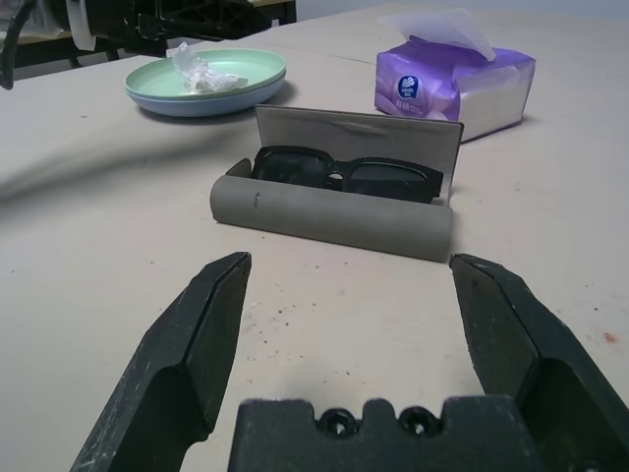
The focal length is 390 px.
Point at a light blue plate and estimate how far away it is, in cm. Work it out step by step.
Pixel: (208, 107)
Edge pixels: (139, 105), (276, 92)
Size in the image = √((276 − 139)² + (105 − 92)²) = 138 px
Physical size ≈ 14.9 cm
Depth = focal length × physical size / size in the image = 390 × 14.9 / 138 = 42.1 cm
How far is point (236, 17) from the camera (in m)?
0.266
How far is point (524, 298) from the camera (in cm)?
9.3
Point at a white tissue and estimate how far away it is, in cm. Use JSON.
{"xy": [200, 79], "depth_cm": 39.6}
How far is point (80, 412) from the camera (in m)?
0.151
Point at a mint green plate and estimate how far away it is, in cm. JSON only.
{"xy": [155, 79], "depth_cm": 48.3}
